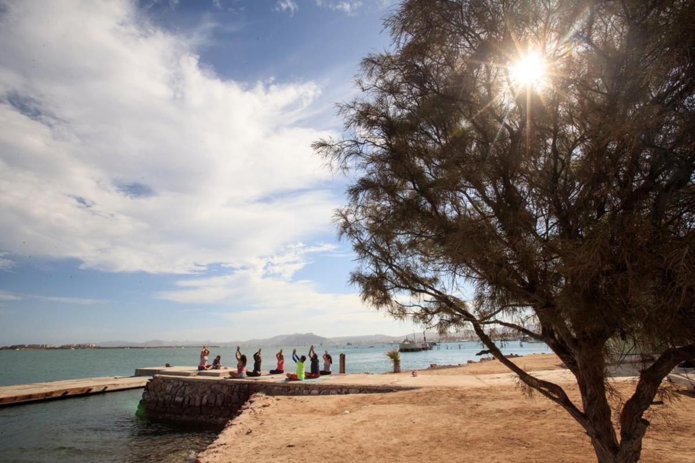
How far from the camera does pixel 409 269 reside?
4891 mm

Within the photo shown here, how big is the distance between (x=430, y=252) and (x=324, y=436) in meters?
5.23

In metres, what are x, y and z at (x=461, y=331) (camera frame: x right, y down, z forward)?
(1.36, 1.20, 4.71)

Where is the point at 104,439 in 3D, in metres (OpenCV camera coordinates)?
(-8.00, 6.85, 12.96)

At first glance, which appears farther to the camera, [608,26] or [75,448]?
[75,448]

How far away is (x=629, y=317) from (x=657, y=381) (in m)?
1.17

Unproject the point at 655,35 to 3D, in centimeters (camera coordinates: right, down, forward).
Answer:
(228, -145, 291)

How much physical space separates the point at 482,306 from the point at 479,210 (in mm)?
1011

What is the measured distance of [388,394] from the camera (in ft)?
37.6

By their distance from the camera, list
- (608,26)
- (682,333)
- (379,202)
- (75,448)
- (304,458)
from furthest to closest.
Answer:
(75,448) → (304,458) → (379,202) → (608,26) → (682,333)

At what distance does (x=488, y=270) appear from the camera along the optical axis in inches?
146

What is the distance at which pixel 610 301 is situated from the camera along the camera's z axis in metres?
2.92

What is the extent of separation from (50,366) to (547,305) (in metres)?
77.4

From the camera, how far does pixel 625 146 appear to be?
9.85 ft

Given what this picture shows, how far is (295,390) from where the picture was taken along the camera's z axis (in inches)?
545

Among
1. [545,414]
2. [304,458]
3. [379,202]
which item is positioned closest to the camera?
[379,202]

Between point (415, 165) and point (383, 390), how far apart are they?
966cm

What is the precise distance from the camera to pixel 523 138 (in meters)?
4.00

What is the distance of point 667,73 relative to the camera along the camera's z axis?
287cm

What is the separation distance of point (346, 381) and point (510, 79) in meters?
12.5

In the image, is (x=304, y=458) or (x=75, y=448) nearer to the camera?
(x=304, y=458)

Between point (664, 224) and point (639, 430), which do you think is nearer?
point (664, 224)

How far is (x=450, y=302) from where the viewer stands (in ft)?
15.1
